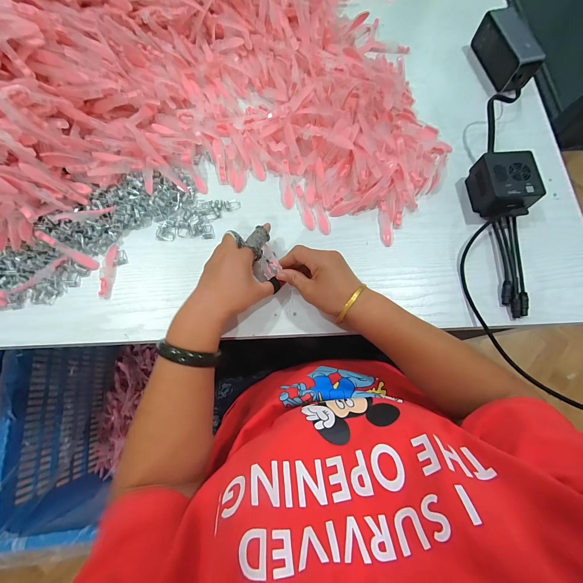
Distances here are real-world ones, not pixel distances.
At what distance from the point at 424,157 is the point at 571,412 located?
130.3cm

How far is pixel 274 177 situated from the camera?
0.454m

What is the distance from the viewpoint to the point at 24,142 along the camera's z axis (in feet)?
1.228

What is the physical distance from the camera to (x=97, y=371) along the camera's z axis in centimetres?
96.8

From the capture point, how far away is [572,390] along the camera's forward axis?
3.566 ft

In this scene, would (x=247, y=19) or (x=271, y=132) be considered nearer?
(x=271, y=132)

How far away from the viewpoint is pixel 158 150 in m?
0.442

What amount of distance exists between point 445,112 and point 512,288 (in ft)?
1.075

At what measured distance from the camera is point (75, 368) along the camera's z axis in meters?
0.856

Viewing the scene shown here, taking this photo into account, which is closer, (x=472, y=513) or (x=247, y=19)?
(x=472, y=513)

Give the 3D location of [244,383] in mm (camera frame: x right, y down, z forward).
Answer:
(-82, 161, 476)

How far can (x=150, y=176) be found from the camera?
426 mm

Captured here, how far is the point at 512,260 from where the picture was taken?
39.6 centimetres

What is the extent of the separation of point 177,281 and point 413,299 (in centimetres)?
33.4

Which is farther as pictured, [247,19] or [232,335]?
[247,19]

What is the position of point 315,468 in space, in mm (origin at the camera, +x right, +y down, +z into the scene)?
(21, 157, 237)

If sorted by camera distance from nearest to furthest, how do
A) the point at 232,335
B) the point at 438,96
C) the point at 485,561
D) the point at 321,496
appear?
the point at 485,561 → the point at 321,496 → the point at 232,335 → the point at 438,96

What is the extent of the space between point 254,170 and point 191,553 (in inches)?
18.24

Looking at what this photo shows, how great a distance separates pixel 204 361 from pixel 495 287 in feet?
1.326

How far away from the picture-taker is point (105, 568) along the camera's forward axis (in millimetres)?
194

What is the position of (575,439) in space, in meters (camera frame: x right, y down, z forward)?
(0.227, 0.119, 0.213)

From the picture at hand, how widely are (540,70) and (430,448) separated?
207.7cm

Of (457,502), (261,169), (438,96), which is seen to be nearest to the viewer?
(457,502)
